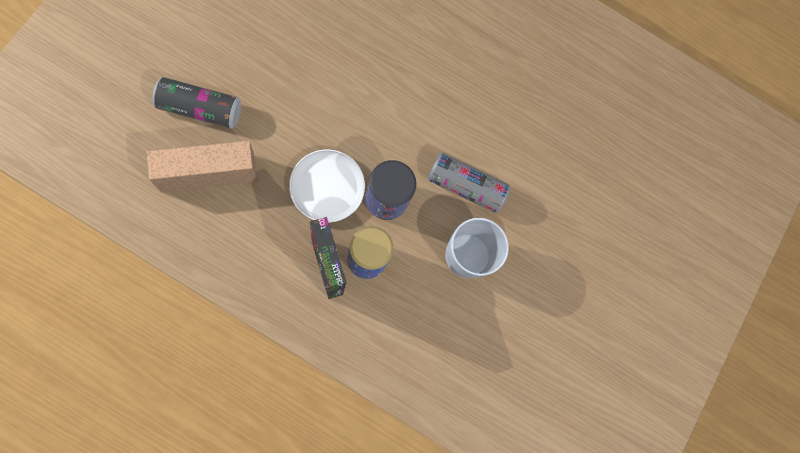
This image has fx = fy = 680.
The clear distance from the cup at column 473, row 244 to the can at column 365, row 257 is 3.6 inches.
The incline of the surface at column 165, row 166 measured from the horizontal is 0°.
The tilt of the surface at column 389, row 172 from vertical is 90°.
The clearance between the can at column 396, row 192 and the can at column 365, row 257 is 1.5 inches.
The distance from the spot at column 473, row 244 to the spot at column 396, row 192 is 7.3 inches.
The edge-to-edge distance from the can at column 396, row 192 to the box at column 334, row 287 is 3.4 inches.
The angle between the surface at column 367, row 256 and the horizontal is 0°.
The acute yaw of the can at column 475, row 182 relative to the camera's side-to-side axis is 25°.
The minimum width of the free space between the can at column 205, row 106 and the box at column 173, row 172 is 1.7 inches.
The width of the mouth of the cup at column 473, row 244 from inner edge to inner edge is 3.3 inches.
